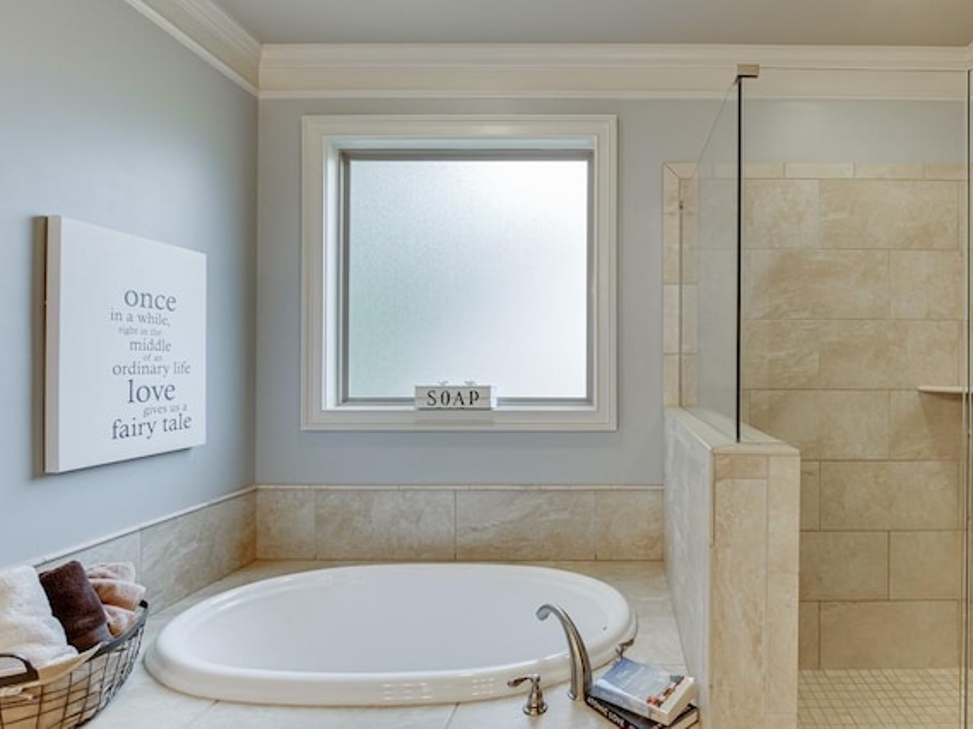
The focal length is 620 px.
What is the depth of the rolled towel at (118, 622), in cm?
140.0
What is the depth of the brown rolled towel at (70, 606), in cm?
133.2
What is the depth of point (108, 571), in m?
1.51
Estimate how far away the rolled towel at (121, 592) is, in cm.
145.2
